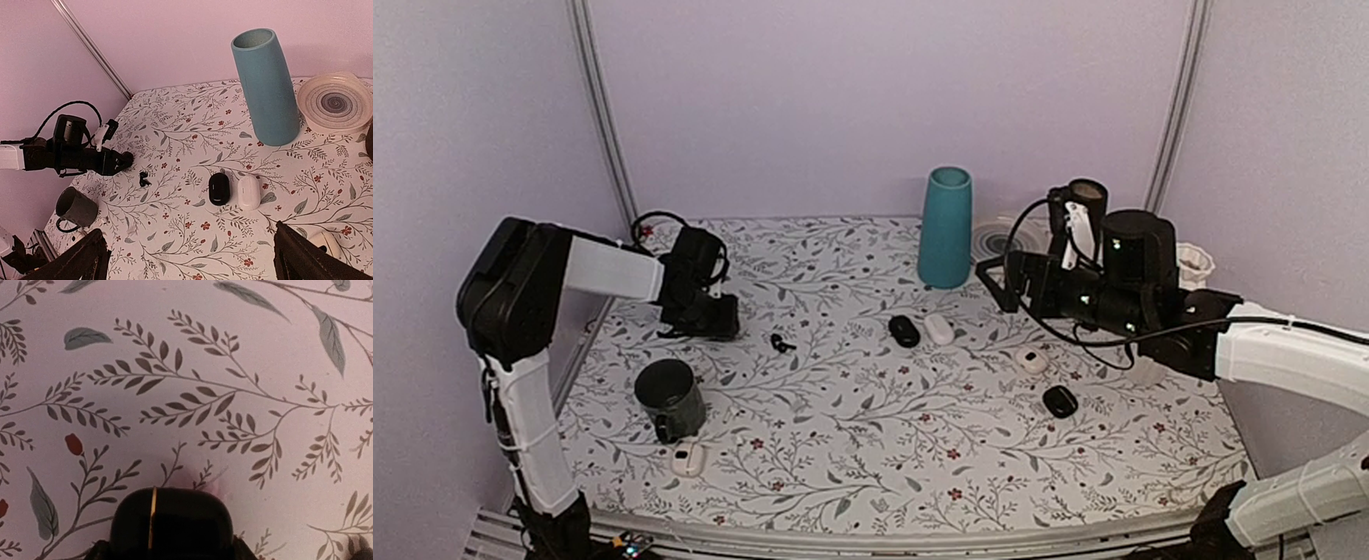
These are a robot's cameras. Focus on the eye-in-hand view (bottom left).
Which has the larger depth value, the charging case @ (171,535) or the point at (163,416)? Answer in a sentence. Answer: That's the point at (163,416).
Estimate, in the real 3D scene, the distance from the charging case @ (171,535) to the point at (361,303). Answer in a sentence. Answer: They're about 16.6 centimeters apart.
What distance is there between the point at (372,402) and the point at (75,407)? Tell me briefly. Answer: Straight line: 15.0 centimeters.
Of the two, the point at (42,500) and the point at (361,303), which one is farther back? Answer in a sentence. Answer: The point at (361,303) lies farther out.
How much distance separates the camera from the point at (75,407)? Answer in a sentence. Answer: It's 10.0 centimeters away.
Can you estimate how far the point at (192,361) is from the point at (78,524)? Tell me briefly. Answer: Around 8.6 centimeters.
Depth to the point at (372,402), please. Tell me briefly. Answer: 11.3 centimeters from the camera.
